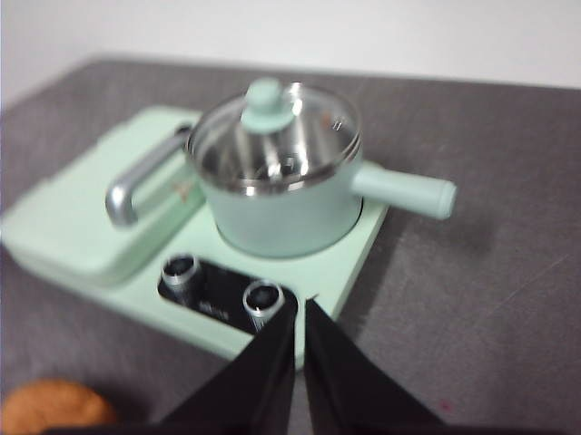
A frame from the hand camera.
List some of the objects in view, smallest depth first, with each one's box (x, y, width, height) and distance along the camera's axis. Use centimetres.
1. brown toy cookie: [2, 379, 115, 56]; 31.5 cm
2. mint green toy pot: [185, 79, 271, 178]; 34.7 cm
3. mint green toy stove: [2, 107, 385, 260]; 39.4 cm

